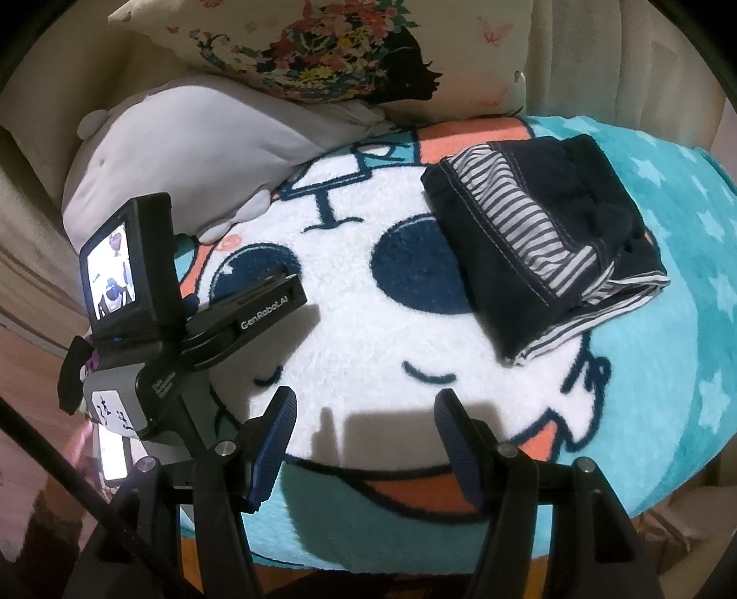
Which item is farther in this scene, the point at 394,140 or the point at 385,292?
the point at 394,140

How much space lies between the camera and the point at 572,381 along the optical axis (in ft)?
0.43

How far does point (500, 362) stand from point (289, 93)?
11.80 inches

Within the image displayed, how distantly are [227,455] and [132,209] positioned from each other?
12.4 cm

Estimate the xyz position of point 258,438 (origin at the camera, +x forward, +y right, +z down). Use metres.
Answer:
(0.079, -0.035, 0.044)

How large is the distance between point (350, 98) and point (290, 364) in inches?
10.49

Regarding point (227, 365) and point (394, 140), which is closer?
point (227, 365)

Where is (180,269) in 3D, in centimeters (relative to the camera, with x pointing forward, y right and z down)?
(28.4, -22.1, -3.8)

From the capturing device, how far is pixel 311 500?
5.57 inches

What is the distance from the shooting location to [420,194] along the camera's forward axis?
231 mm

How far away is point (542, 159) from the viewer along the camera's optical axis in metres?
0.15

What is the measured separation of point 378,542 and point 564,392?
0.455 ft

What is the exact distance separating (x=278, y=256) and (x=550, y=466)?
243 millimetres

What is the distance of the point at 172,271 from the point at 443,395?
14.3 cm

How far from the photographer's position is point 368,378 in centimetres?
17.0

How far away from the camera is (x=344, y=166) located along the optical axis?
275 mm

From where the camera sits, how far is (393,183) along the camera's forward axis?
24.5 centimetres

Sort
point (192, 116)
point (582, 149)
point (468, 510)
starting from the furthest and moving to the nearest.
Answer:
point (192, 116) > point (582, 149) > point (468, 510)

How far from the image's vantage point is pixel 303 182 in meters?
0.28

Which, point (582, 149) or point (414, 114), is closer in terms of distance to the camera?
point (582, 149)

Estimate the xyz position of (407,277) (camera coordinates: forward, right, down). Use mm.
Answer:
(197, 27, -15)

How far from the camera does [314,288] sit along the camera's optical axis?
8.49 inches

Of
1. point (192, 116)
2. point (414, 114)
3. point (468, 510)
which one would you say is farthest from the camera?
point (414, 114)
